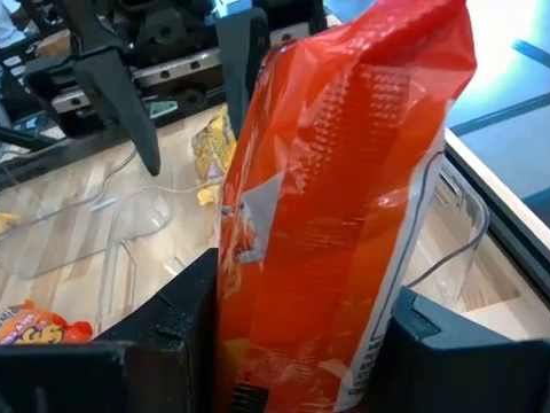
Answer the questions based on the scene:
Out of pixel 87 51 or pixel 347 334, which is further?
pixel 87 51

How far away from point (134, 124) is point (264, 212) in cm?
16.3

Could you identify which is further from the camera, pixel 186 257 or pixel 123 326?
pixel 186 257

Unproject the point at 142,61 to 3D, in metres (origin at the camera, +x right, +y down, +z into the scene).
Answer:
(-0.084, -0.091, 0.230)

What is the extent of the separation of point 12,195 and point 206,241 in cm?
45.0

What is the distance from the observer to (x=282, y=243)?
0.202ft

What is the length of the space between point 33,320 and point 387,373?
15.81 inches

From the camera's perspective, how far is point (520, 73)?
184.2 cm

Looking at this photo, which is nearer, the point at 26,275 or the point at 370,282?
the point at 370,282

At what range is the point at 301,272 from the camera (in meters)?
0.06

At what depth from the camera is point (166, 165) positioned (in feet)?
1.82

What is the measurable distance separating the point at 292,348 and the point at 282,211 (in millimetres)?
25

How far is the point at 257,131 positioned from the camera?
7.2 cm

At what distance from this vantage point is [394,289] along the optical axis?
6.5cm

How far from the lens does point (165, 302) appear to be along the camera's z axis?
7.2 centimetres

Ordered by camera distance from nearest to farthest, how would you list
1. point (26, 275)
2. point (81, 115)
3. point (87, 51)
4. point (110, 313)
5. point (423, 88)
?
point (423, 88) → point (87, 51) → point (81, 115) → point (110, 313) → point (26, 275)

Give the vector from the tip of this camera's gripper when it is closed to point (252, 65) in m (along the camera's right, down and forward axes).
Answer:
(-0.015, -0.098, 0.102)

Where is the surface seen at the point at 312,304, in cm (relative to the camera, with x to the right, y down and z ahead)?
(0.6, 1.7, 6.4)

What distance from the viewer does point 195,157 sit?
485 millimetres

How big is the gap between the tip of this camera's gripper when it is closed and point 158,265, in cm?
33.6

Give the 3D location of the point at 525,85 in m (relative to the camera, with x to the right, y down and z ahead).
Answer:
(1.138, -0.552, 1.781)

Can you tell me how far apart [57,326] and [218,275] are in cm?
35.4

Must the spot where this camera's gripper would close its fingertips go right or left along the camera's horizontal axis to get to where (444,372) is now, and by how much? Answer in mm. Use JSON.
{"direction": "right", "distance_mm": 22}

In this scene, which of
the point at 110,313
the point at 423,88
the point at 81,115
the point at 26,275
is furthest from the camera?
the point at 26,275

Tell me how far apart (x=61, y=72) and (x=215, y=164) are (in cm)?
22.6

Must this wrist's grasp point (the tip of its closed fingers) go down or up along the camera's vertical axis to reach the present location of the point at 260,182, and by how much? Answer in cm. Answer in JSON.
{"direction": "up", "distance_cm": 2.2}

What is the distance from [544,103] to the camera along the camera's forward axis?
166.4cm
